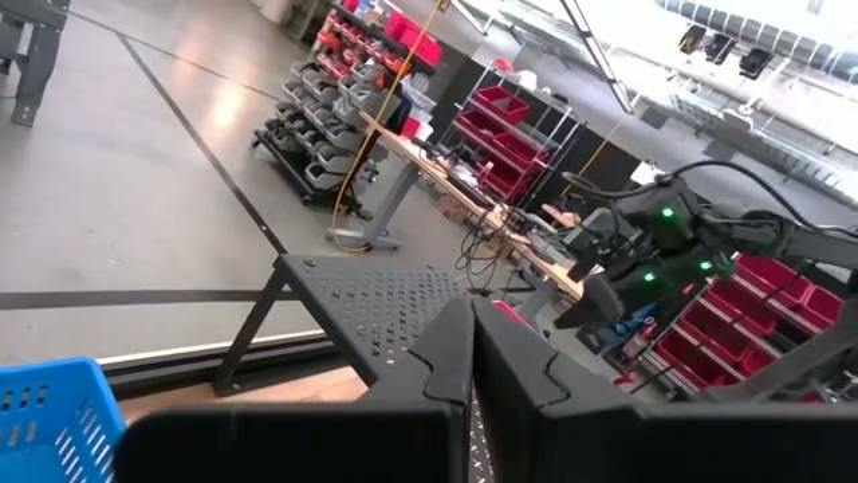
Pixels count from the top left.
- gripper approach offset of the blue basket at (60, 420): 10.3 centimetres.
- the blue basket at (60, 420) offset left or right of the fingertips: Left: 22.7 centimetres.
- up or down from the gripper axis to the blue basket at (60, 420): Down.
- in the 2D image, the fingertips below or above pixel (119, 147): Below.
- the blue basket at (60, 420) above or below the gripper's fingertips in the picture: Below.
